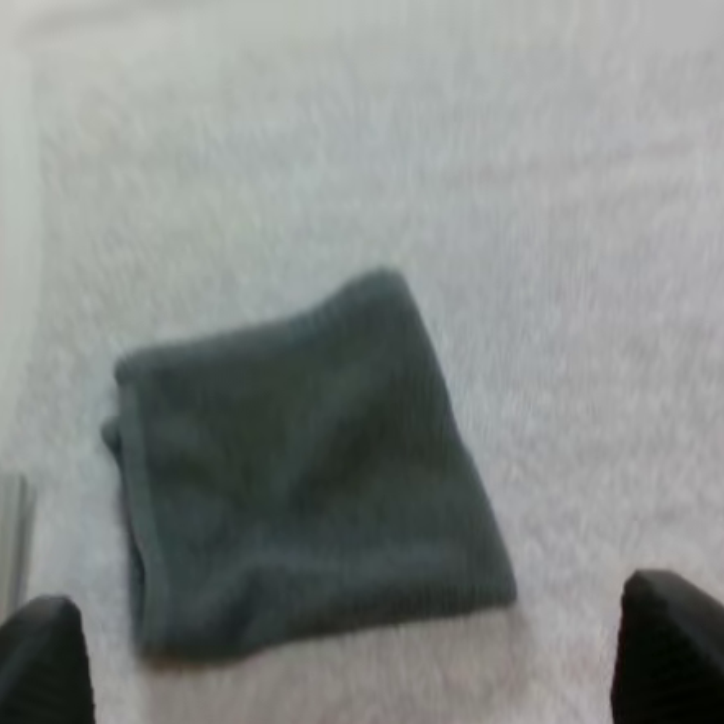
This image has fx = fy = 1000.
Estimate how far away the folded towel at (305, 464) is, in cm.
40.0
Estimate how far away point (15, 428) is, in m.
0.459
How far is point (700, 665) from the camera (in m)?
0.083
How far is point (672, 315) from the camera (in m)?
0.441
